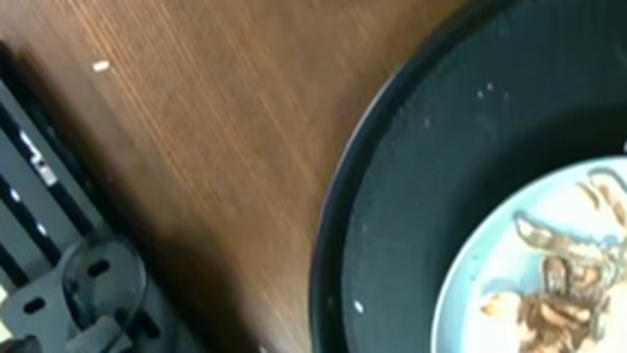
**Question:** Camera distance of the point at 355,57?
**Answer:** 33.7 cm.

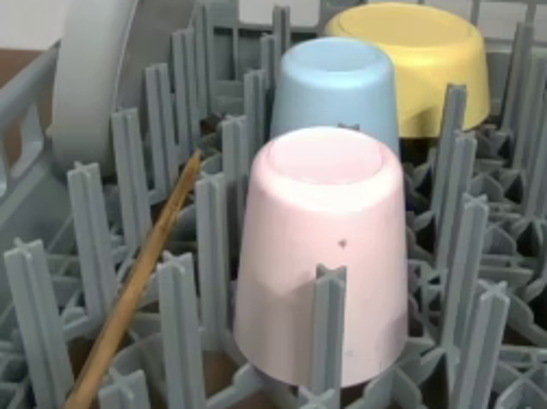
**Question:** Camera distance of the point at 419,42?
**Answer:** 40.2 cm.

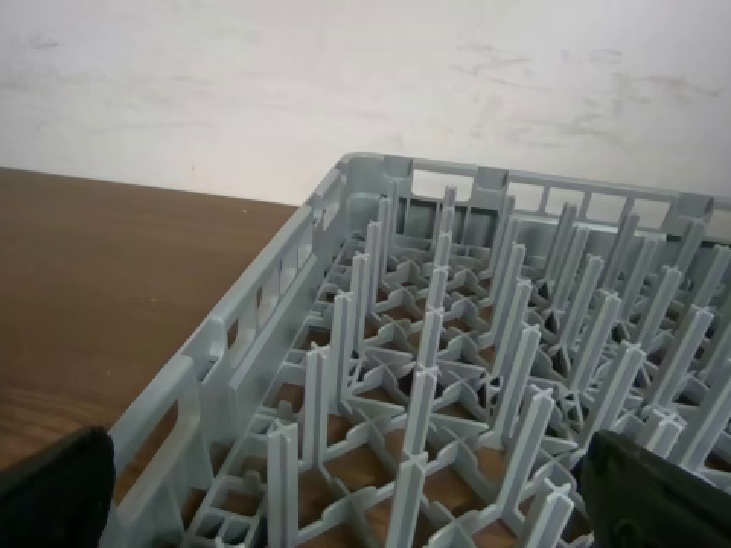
**Question:** Camera distance of the point at 524,119?
**Answer:** 55.4 cm.

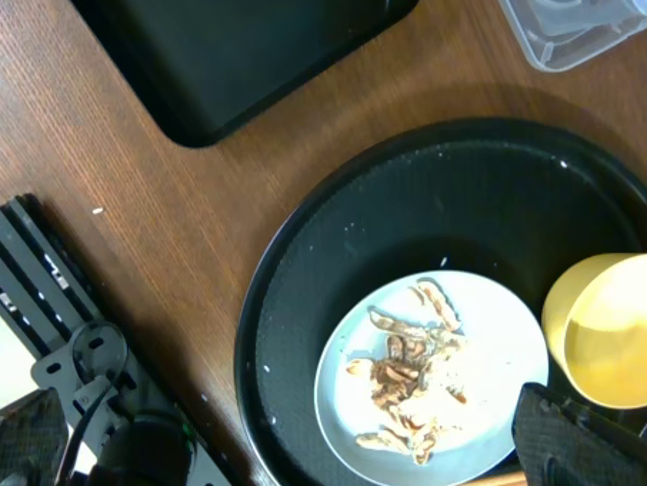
**Question:** Camera distance of the point at 353,182?
**Answer:** 34.2 cm.

